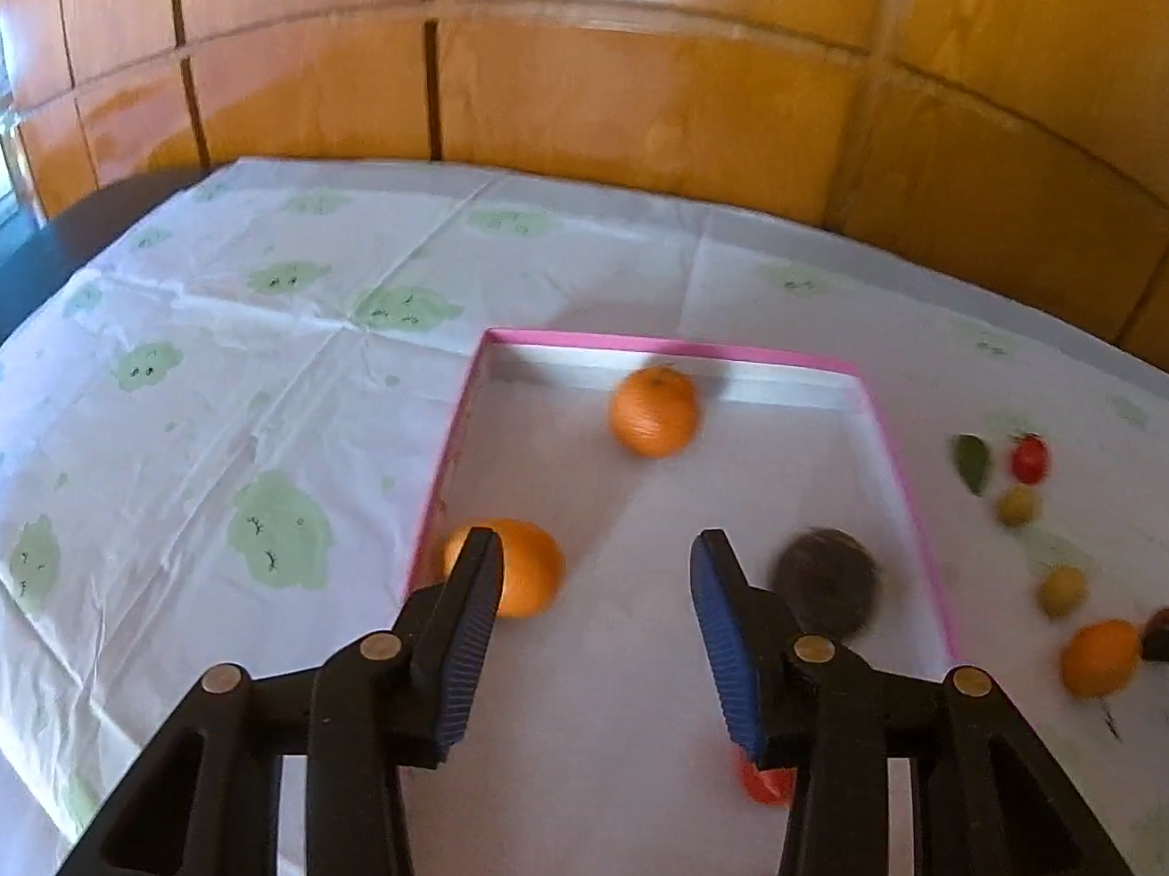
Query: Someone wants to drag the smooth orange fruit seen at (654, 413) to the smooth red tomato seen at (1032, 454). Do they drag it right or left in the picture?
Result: right
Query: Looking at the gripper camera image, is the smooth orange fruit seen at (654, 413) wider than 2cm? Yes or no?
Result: yes
